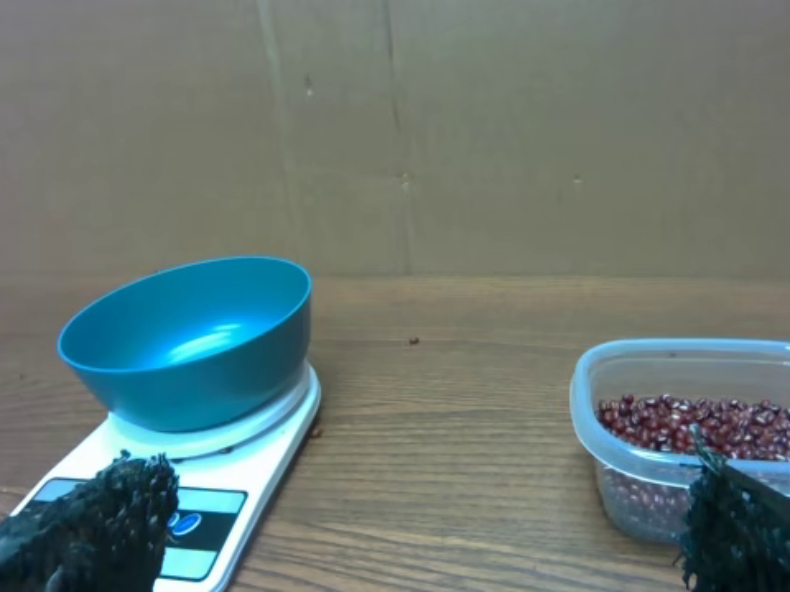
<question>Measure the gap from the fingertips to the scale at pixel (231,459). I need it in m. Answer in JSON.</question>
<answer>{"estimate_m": 0.29}</answer>
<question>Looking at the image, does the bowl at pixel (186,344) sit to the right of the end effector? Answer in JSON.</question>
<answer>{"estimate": false}</answer>
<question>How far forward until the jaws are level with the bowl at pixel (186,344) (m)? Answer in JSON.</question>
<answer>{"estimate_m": 0.31}</answer>
